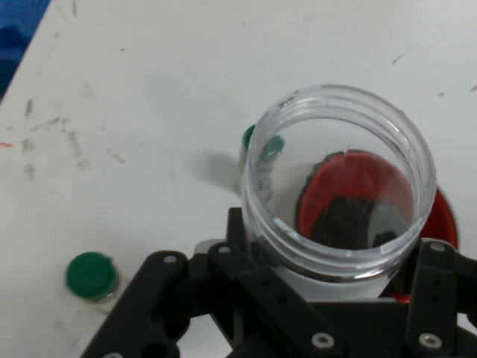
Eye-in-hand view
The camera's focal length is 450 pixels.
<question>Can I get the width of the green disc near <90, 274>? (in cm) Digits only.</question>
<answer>4.2</answer>
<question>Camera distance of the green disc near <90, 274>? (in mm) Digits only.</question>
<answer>351</answer>
